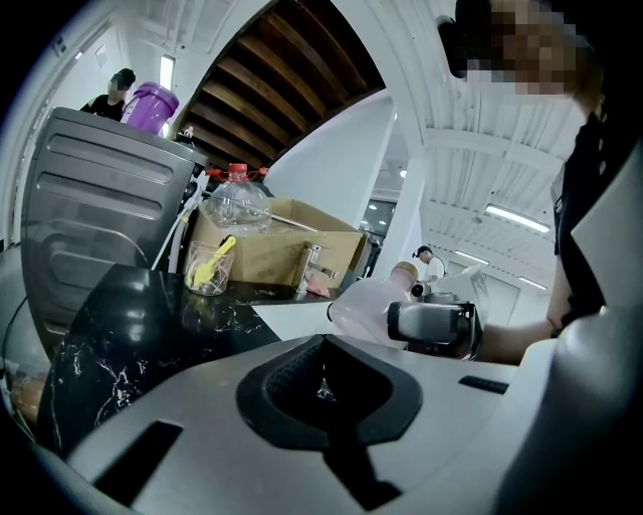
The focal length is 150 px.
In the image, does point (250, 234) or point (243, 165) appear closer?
point (250, 234)

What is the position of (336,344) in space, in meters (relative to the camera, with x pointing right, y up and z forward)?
(0.010, -0.056, 0.089)

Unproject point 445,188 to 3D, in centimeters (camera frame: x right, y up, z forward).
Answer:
(244.9, 136.0, 234.3)

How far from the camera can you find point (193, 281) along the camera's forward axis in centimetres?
23.9

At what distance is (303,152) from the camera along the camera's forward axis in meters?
1.69

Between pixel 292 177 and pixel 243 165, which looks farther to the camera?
pixel 292 177

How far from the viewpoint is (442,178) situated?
2125 mm

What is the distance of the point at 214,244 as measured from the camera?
0.37m

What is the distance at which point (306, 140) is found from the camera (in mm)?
1663

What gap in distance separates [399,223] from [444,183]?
1.72m

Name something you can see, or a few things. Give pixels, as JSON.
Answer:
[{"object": "bottle", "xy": [363, 307]}]

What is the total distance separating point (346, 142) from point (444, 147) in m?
1.54

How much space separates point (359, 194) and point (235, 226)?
1.01m

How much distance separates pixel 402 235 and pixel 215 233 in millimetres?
1880

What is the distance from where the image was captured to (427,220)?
373.2cm

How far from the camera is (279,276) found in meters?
0.51

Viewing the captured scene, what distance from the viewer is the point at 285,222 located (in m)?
0.76

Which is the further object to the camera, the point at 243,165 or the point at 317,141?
the point at 317,141
